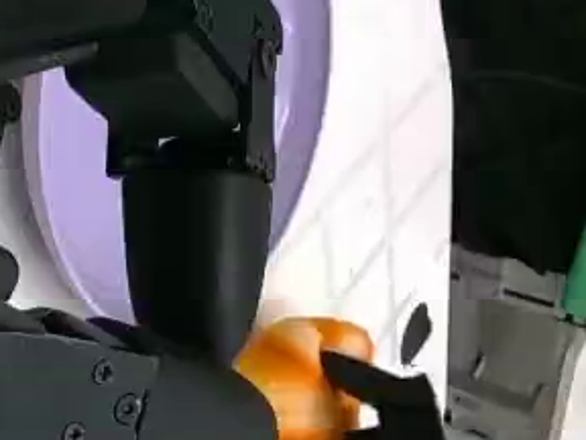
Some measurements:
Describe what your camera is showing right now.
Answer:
Black gripper parts reach over a light purple plate on a white surface, with a shiny orange-brown object at the gripper's tip and a dark area to the right.
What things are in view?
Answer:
I can see black gripper parts, a purple plate, a shiny orange-brown object, a white surface with grey lines and a dark mark, and something green at the right edge.
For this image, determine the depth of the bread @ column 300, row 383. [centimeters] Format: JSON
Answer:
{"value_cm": 38.7}
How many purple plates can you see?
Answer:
I can see one purple plate.
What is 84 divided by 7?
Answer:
84 divided by 7 is 12.
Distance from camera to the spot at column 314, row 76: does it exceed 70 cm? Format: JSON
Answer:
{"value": false}
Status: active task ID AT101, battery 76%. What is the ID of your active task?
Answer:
My active task ID is AT101.
